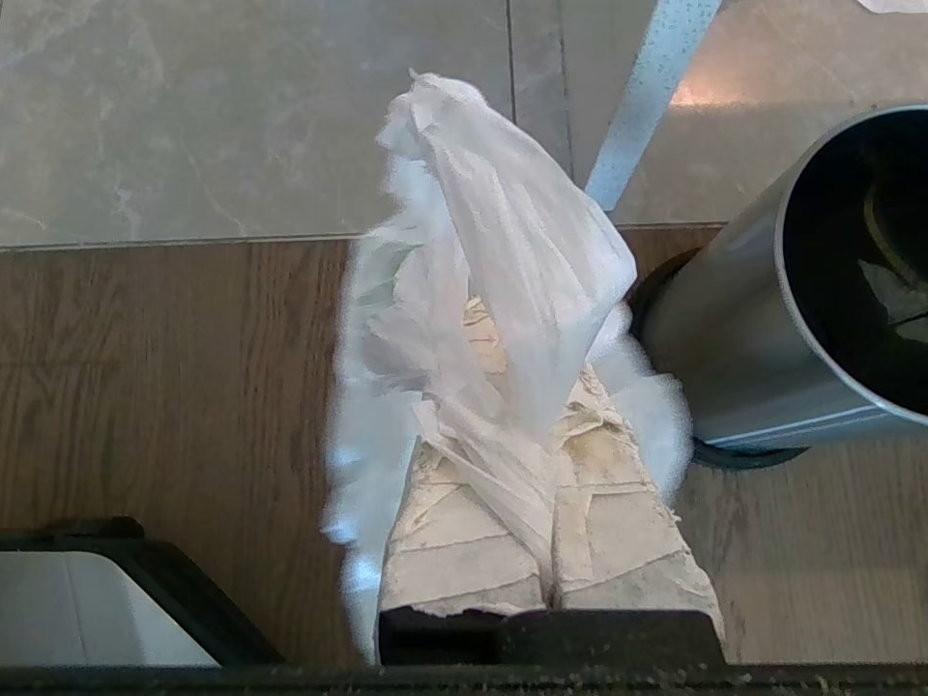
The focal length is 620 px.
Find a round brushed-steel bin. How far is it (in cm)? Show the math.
Pixel: (914, 187)
Opposite edges: (843, 124), (870, 435)
Size in pixels = sqrt((870 - 843)**2 + (435 - 124)**2) = 312 px
True size ~ 19.5 cm
Depth = focal length * true size / size in pixels = 620 * 19.5 / 312 = 38.8 cm
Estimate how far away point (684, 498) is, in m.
0.629
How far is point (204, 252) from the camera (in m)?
0.683
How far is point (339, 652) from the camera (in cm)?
60.2
